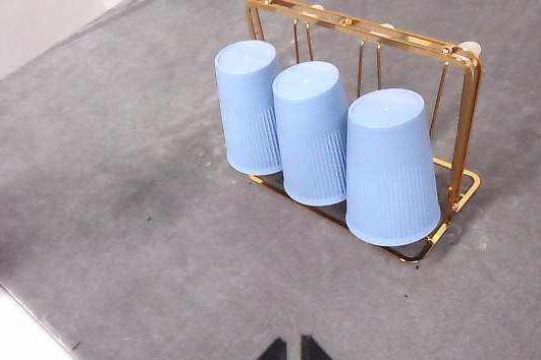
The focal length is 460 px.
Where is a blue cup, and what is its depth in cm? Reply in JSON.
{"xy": [248, 68], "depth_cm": 40.1}
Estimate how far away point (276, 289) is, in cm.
43.7
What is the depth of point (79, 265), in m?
0.500
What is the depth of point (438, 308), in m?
0.395
